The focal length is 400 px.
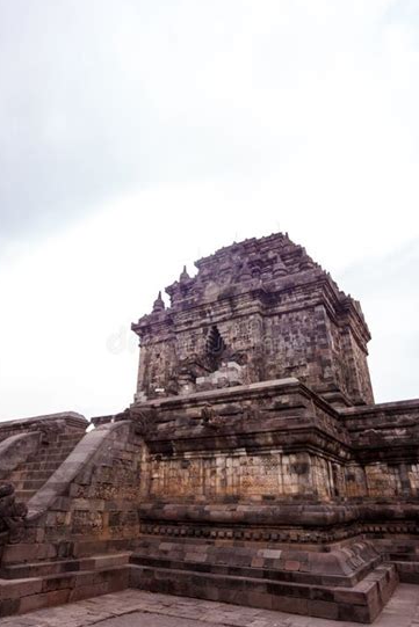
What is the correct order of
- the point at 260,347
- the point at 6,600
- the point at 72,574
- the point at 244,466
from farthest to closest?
1. the point at 260,347
2. the point at 244,466
3. the point at 72,574
4. the point at 6,600

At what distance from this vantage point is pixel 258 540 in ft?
25.6

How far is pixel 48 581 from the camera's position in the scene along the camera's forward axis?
6.65 metres

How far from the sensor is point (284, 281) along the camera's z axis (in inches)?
752

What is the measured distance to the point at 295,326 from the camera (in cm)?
1801

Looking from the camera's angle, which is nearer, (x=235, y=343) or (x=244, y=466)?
(x=244, y=466)

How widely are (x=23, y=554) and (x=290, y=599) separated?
4632mm

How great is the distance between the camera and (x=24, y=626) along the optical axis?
18.1 feet

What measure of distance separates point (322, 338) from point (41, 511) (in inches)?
506

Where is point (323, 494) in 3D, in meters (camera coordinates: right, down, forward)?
(2.38, 3.80, 8.22)

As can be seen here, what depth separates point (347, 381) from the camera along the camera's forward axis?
1817cm

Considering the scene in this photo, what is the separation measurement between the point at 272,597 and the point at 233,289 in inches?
560

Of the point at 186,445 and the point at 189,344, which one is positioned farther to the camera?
the point at 189,344

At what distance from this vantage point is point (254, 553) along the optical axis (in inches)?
298

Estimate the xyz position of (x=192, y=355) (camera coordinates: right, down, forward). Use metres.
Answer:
(-0.84, 2.10, 19.65)

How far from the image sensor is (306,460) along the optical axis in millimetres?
8086

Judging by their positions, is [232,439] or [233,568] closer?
[233,568]

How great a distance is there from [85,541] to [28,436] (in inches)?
190

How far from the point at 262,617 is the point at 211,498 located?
2823 mm

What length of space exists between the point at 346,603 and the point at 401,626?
793 mm

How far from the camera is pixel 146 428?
10.3 metres

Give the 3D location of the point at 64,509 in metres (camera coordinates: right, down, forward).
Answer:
(-2.84, 3.86, 7.72)

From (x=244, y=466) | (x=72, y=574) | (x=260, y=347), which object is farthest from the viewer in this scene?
(x=260, y=347)
